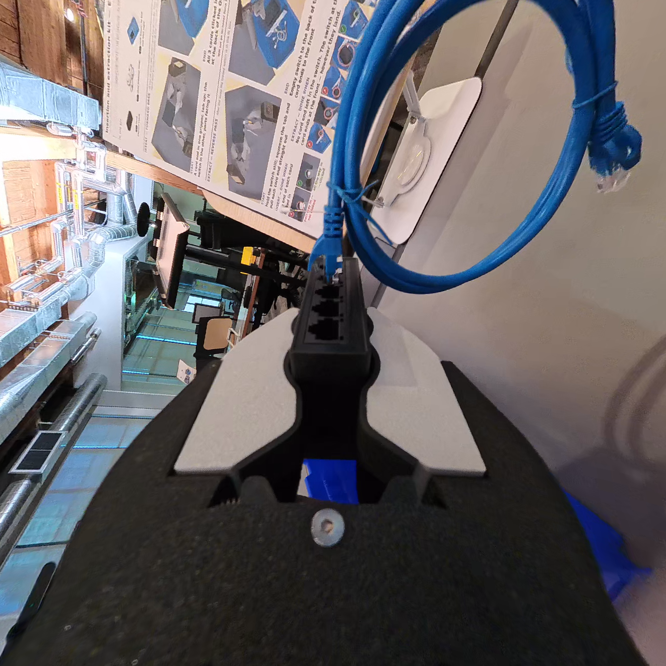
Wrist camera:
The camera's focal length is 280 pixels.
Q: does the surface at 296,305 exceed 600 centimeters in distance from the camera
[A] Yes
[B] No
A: B
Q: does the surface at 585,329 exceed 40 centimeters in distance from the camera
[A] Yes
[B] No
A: B
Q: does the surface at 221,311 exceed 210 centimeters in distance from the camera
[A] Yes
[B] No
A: A
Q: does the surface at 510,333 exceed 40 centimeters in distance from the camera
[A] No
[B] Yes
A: A
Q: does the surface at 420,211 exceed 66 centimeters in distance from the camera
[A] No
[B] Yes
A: A
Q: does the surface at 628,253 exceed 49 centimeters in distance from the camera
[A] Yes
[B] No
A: B
